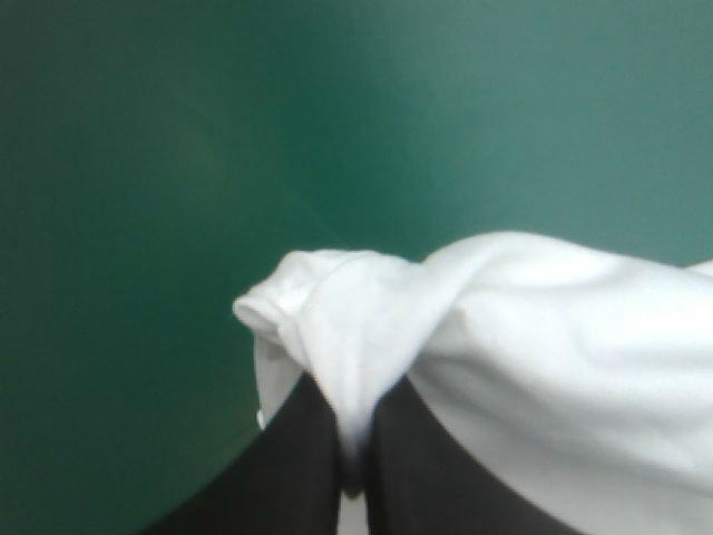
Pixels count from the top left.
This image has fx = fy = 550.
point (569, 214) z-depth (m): 0.19
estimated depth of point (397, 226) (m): 0.20
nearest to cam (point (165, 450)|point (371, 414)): point (371, 414)
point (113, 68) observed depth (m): 0.25
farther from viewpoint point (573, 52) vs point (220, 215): point (220, 215)
